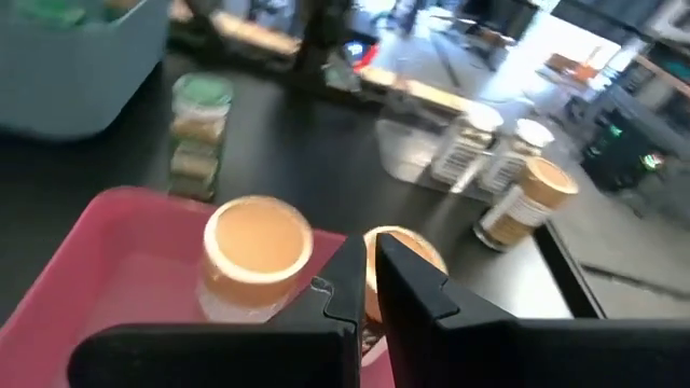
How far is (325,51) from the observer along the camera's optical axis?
543mm

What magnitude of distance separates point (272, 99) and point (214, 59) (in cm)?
11.8

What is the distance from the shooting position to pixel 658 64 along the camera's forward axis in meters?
3.030

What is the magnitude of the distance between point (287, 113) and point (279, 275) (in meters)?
0.356

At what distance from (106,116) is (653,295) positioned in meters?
2.747

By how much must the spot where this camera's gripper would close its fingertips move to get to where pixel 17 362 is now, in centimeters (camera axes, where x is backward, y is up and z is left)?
(-6.9, -6.9, 17.7)

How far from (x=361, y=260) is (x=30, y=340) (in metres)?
0.206

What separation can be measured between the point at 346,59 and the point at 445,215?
30.6 centimetres

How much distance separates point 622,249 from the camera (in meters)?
2.298

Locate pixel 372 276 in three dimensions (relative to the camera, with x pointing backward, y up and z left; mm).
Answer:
(-198, -48, -16)

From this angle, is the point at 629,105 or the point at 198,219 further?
the point at 629,105

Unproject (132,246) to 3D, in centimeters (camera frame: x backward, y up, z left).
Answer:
(-26.9, -4.3, 16.4)

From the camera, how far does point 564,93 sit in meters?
3.845

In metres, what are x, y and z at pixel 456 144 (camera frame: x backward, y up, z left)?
(-0.456, 0.060, -0.147)

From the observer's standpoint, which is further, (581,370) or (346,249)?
(346,249)

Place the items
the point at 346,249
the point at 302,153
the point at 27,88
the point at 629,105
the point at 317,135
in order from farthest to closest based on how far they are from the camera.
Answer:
the point at 629,105 > the point at 317,135 > the point at 302,153 > the point at 27,88 > the point at 346,249

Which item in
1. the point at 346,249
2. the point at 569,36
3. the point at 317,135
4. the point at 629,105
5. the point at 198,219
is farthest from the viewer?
the point at 569,36

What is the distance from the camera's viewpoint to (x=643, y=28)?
3248mm

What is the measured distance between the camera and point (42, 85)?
0.280 meters

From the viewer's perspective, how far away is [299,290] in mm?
301

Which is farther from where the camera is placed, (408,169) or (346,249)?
(408,169)

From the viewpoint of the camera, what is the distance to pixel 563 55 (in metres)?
3.784

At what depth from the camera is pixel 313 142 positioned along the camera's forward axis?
472mm

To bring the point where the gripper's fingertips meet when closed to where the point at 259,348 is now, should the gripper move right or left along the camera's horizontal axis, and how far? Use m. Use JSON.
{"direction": "left", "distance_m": 0.019}

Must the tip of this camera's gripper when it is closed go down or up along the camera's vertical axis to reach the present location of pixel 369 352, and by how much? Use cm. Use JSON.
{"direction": "down", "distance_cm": 9.2}

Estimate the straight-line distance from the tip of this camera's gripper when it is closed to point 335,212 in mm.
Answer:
283

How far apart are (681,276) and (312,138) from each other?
2997mm
